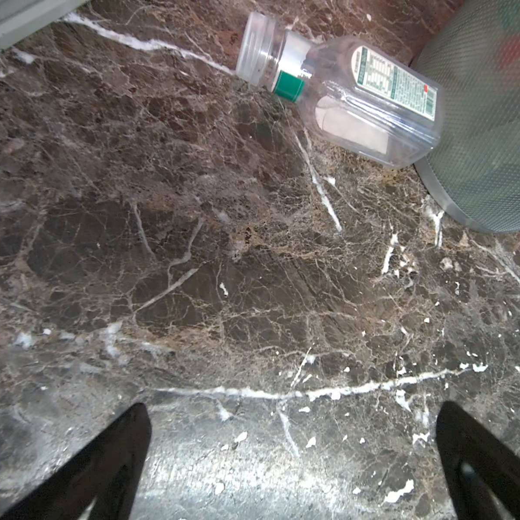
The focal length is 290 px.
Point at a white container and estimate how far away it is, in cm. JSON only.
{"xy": [366, 103], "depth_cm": 20.9}
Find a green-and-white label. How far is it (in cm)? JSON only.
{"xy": [384, 78], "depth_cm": 21.2}
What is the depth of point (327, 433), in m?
0.225
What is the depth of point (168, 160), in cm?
20.7
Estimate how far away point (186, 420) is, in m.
0.191
